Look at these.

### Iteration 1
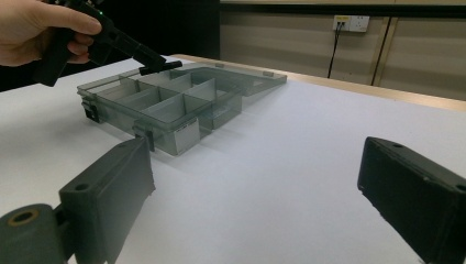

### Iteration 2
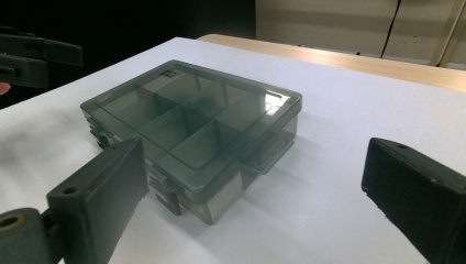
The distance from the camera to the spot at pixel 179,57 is 18.0 inches.
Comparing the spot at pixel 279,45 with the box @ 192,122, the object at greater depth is the spot at pixel 279,45.
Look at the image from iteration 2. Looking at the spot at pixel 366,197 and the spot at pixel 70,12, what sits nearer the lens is the spot at pixel 366,197.
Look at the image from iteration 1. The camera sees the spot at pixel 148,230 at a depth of 7.0 inches.
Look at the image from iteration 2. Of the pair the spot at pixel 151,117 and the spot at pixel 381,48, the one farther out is the spot at pixel 381,48.
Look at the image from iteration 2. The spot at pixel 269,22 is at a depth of 60.5 inches.
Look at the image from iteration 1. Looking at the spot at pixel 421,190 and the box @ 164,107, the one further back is the box @ 164,107.
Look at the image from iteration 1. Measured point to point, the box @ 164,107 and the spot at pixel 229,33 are 60.9 inches apart.
